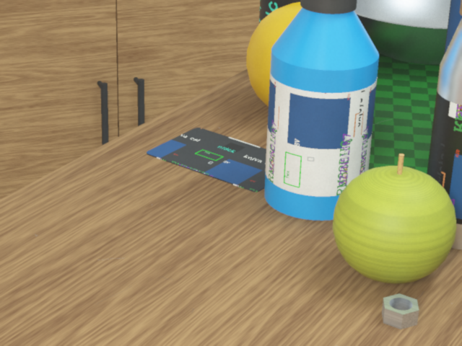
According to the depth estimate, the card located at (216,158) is 66.9 cm from the camera.
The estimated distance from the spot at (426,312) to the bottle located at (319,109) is 12.3 cm.
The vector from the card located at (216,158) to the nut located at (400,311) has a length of 20.3 cm.
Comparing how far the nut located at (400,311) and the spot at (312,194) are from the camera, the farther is the spot at (312,194).
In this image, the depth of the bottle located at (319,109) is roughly 56.9 cm.
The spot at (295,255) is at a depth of 56.4 cm.
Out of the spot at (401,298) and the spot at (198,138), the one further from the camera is the spot at (198,138).
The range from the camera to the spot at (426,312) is 51.8 cm.
